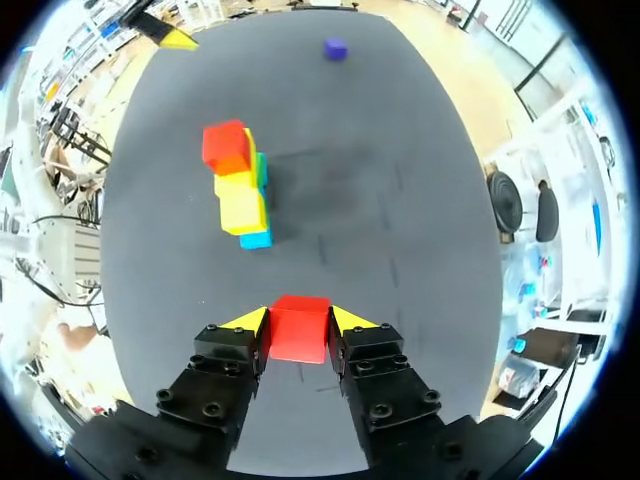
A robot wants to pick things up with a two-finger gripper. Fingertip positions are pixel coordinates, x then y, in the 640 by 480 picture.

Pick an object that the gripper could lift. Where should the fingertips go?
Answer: [[209, 181], [261, 170]]

